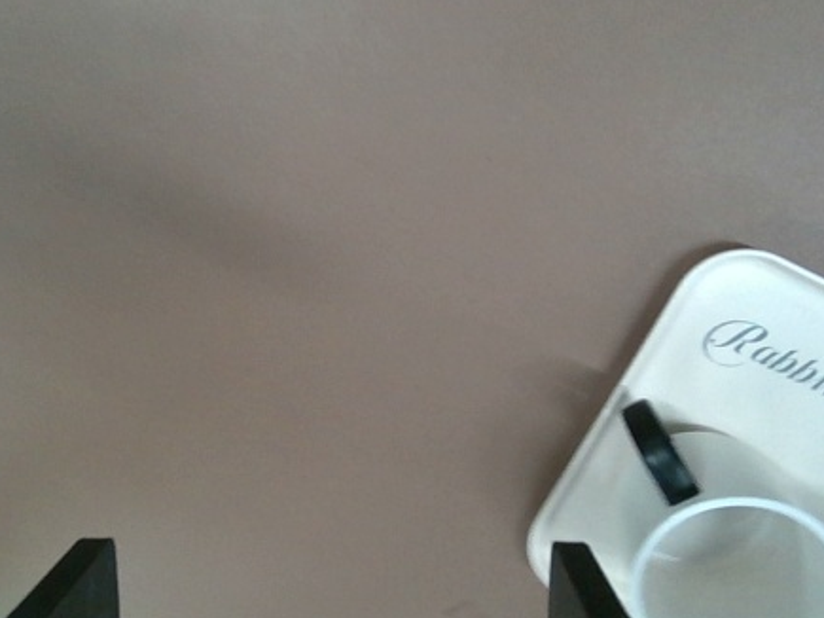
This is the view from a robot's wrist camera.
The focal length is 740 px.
<question>Which item is farther from the fingertips of the robot's gripper, the cup at [737, 569] or the black handle at [652, 442]? Format: JSON</question>
<answer>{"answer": "cup"}</answer>
<question>From what you can see on screen, is the cup at [737, 569] up or down from the tray at [762, 353]? Format: JSON</question>
<answer>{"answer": "down"}</answer>
<question>Which lateral direction decreases the gripper's distance from the tray at [762, 353]? Format: JSON</question>
<answer>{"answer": "right"}</answer>
